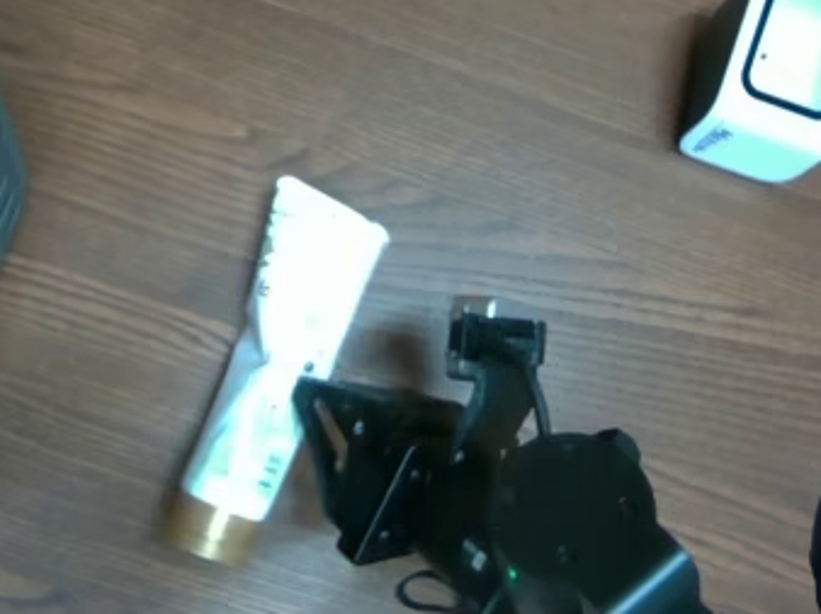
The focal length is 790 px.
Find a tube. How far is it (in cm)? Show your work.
Pixel: (321, 248)
Endpoints: (217, 559), (335, 202)
Size in the image = sqrt((335 - 217)**2 + (559 - 202)**2) = 376 px
Physical size ~ 20.8 cm
Distance = focal length * physical size / size in the image = 790 * 20.8 / 376 = 43.7 cm
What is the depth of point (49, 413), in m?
0.441
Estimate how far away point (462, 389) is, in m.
0.486
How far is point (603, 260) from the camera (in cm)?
52.6
